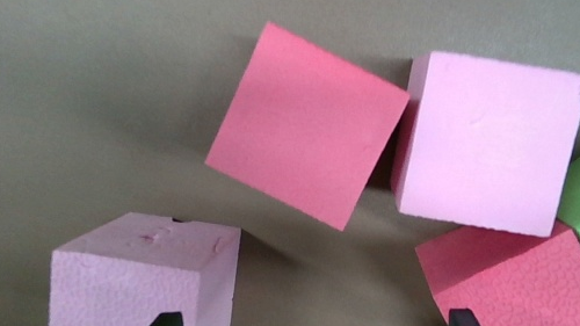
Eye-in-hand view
If arms enter from the left and right edges of the photo and the nearer arm always does the grasp, should the right arm take the pink block at [492, 144]?
yes
Which sideways error, left or right from the camera's view, does the pink block at [492, 144] have when the gripper is the reference?
right
If the photo is revealed on screen with an upward wipe, which of the pink block at [492, 144] or the red block at [524, 302] shows up first?
the red block
